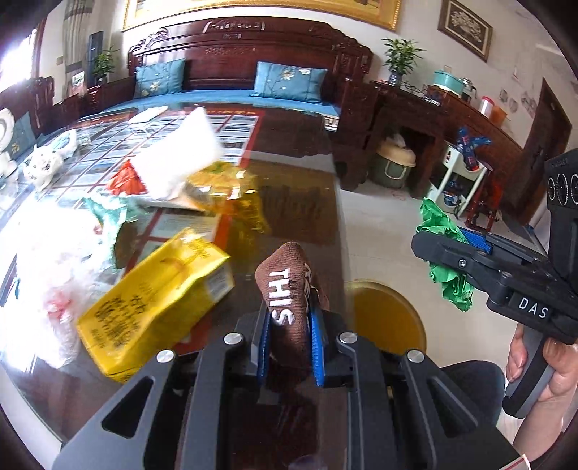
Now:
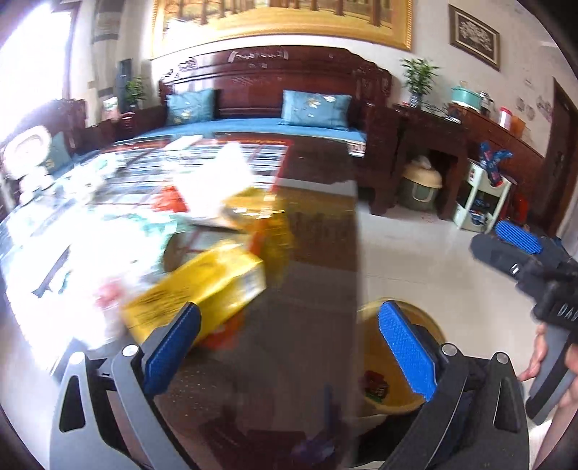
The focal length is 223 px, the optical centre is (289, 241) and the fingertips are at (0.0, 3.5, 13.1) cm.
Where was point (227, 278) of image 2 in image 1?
[190, 281]
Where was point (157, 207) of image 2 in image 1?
[113, 188]
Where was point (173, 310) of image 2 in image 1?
[131, 324]
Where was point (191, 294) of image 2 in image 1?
[150, 301]
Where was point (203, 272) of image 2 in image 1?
[162, 272]
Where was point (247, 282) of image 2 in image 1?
[213, 283]
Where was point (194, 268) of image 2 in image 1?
[152, 265]
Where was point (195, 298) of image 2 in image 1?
[155, 308]
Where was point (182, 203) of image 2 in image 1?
[140, 182]
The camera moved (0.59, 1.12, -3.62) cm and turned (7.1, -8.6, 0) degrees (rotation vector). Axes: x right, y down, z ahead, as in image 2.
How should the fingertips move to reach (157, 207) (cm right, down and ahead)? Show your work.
Same point in image 1: (113, 188)
Lens distortion: too large to triangulate
Estimated depth ≈ 28.2 cm
Right of the camera ≈ -19.4 cm
Down from the camera ≈ -5.0 cm
From the fingertips = (right, down, depth) − fingertips = (-19.4, -5.0, 28.2) − (0.0, 3.5, 13.1) = (-19.4, -8.5, 15.1) cm
Would closing now pinch that exact spot? no
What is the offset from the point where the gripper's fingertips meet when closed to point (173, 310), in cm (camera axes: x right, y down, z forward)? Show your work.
Same point in image 1: (131, 324)
Lens distortion: too large to triangulate
Estimated depth ≈ 14.9 cm
Right of the camera ≈ -9.0 cm
Down from the camera ≈ 5.3 cm
From the fingertips = (right, down, depth) − fingertips = (-9.0, 5.3, 14.9) − (0.0, 3.5, 13.1) = (-9.0, 1.8, 1.8) cm
Would closing now pinch that exact spot? no
